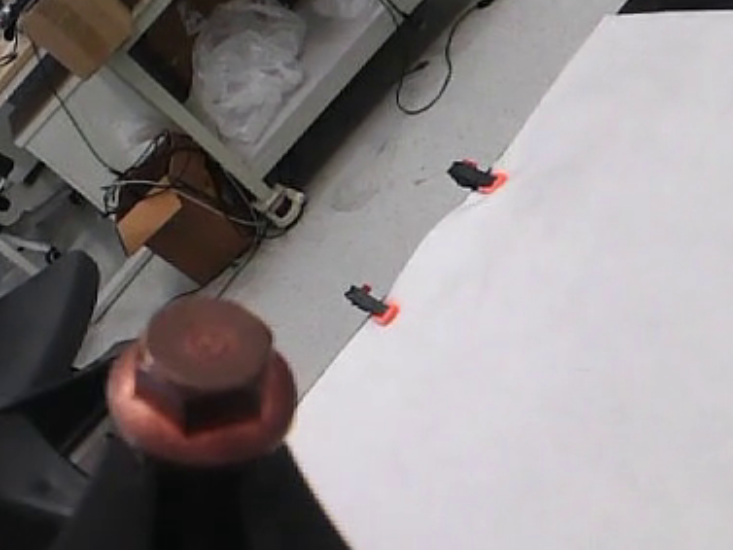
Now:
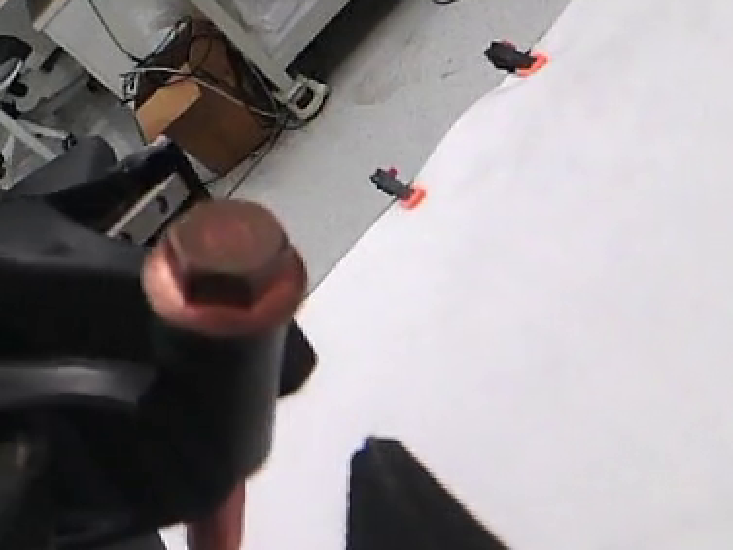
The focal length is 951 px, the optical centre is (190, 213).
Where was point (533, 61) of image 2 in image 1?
[494, 179]
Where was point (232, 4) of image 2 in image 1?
[209, 118]
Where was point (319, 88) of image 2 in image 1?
[297, 197]
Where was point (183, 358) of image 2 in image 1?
moved
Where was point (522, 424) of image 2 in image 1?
[506, 542]
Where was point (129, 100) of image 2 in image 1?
[110, 212]
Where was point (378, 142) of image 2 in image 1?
[357, 249]
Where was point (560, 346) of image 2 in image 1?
[539, 462]
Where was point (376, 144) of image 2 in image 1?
[355, 251]
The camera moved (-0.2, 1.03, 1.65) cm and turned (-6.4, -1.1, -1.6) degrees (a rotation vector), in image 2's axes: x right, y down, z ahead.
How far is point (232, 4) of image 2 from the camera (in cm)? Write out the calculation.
Same point in image 1: (209, 118)
Lens distortion: small
Corrected for the turn = (209, 118) rotated by (6.4, 1.1, 1.6) degrees = (232, 10)
Shift in y = 10 − 4 = 6 px, too small to triangulate
Estimated depth ≈ 288.0 cm
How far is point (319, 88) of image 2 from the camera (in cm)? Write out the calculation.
Same point in image 1: (297, 197)
Lens distortion: small
Corrected for the turn = (297, 197) rotated by (6.4, 1.1, 1.6) degrees = (318, 93)
Shift in y = 93 − 88 = 5 px, too small to triangulate
Estimated depth ≈ 266.6 cm
